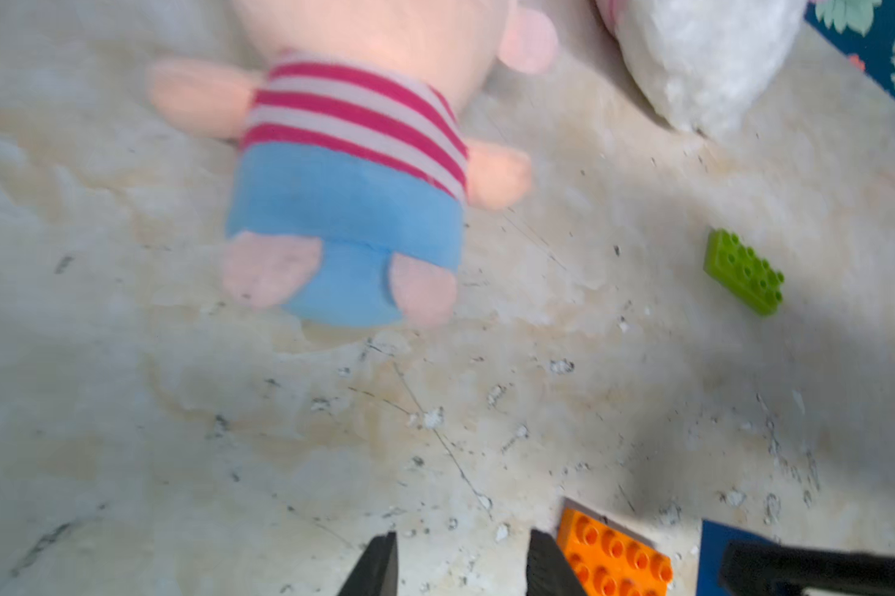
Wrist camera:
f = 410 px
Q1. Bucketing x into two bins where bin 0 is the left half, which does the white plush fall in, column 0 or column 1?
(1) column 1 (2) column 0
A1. (1)

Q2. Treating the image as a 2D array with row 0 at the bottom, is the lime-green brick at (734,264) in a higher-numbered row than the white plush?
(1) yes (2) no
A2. (2)

